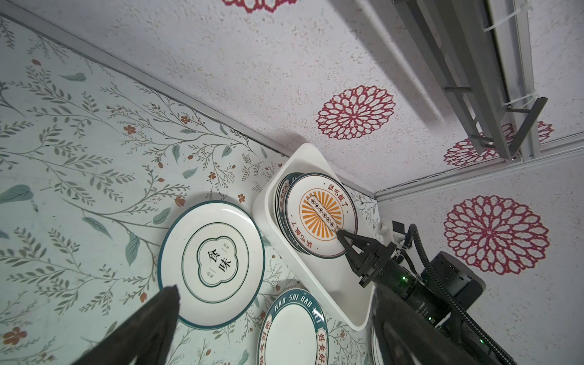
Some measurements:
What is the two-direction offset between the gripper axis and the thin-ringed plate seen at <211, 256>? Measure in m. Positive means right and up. (-0.108, -0.166)
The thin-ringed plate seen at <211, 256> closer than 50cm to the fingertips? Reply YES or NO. YES
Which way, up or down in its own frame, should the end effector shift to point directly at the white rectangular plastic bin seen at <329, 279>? down
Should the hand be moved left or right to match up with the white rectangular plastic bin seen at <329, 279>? right
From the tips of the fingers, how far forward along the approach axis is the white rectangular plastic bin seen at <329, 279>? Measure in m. 0.269
